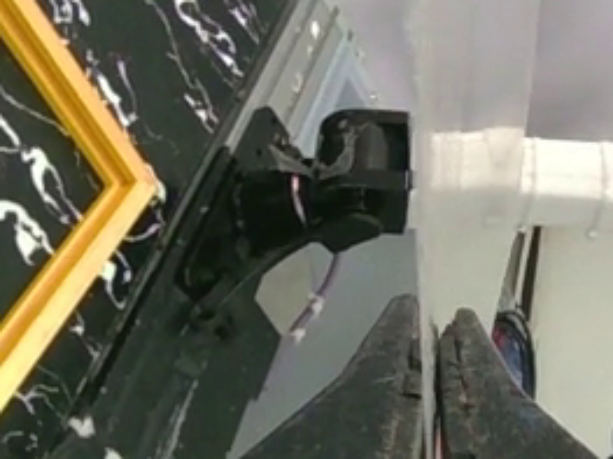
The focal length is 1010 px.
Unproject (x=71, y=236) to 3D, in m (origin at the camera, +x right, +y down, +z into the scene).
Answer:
(-0.137, 0.003, 0.624)

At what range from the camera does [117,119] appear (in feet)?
2.24

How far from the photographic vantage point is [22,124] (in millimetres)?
610

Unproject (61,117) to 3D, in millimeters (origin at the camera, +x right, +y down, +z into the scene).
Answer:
(-146, -69, 637)

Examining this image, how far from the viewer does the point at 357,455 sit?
8.5 cm

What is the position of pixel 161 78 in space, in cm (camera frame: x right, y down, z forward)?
(-9.9, -10.8, 73.2)

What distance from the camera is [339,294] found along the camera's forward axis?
0.87 meters

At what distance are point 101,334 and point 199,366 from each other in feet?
0.30

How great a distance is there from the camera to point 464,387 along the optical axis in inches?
4.01

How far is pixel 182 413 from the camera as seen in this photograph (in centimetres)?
68.0

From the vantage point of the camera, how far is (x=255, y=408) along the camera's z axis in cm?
75.0

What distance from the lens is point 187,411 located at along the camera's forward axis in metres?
0.68

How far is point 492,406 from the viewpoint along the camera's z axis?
0.315 feet
